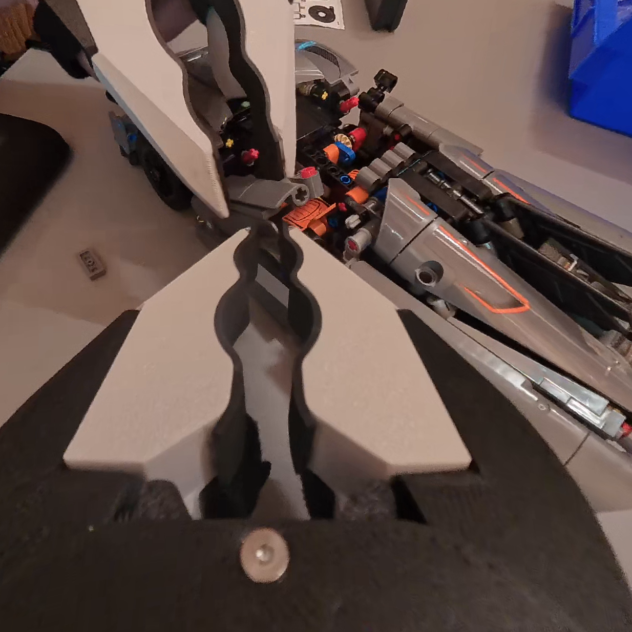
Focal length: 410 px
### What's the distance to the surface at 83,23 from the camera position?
From the viewpoint of this photo, the surface at 83,23 is 4.2 inches away.

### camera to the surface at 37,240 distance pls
The camera is separated from the surface at 37,240 by 7.6 inches.

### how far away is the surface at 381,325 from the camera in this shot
The distance from the camera to the surface at 381,325 is 3.7 inches.

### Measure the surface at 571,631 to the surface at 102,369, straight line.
The 3D distance between the surface at 571,631 and the surface at 102,369 comes to 3.0 inches.

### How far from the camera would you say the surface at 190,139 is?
Measured from the camera, the surface at 190,139 is 5.0 inches away.

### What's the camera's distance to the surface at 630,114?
The estimated depth of the surface at 630,114 from the camera is 11.8 inches.

